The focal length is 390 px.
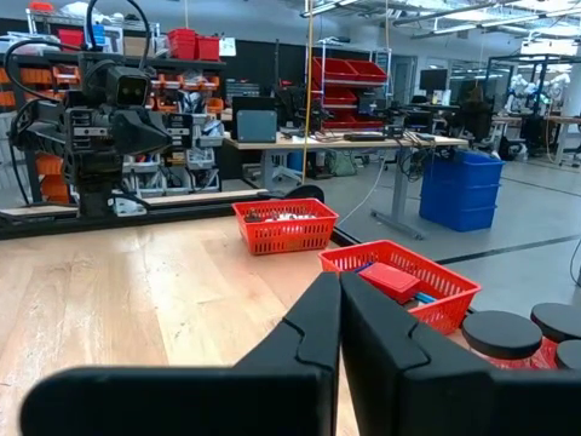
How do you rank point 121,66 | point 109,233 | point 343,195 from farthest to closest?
1. point 343,195
2. point 109,233
3. point 121,66

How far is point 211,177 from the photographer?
2.335 m

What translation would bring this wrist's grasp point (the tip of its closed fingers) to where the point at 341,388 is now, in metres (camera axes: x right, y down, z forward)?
(0.032, 0.129, 0.232)

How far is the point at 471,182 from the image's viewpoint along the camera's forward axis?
2.976 metres

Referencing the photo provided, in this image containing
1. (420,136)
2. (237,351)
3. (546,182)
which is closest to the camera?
(237,351)

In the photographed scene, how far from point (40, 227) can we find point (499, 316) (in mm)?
679

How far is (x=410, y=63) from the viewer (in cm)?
474.9

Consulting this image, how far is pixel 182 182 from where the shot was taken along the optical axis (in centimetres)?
229.6

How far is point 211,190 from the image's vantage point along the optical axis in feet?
7.600

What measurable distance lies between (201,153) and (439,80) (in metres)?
3.067

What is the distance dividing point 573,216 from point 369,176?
199.1cm

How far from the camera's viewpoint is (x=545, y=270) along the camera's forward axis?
2.460 meters

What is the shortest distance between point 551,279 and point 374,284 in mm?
2450

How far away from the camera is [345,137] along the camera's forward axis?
2.637 metres

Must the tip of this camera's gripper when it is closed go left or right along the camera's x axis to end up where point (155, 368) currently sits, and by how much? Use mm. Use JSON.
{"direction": "left", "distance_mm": 25}

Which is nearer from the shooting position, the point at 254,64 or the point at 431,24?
the point at 254,64

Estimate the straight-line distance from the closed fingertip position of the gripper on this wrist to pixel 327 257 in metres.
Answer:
0.375

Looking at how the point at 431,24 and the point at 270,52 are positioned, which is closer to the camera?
the point at 270,52

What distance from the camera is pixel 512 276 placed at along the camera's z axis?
2.356 metres

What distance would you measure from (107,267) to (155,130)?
0.657ft

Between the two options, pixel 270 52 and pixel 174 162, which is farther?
pixel 270 52

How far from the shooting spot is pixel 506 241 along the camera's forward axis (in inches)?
115.45

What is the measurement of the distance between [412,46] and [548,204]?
2.433 m

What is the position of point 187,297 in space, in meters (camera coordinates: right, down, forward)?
(-0.125, 0.096, 0.480)

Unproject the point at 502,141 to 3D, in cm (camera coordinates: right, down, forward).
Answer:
(291.0, -105.2, 531.7)

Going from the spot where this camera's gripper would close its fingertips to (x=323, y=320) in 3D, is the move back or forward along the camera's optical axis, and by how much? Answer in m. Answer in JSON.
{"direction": "back", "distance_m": 0.034}

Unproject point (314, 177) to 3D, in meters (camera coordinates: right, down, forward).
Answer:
(0.254, -0.433, 4.235)
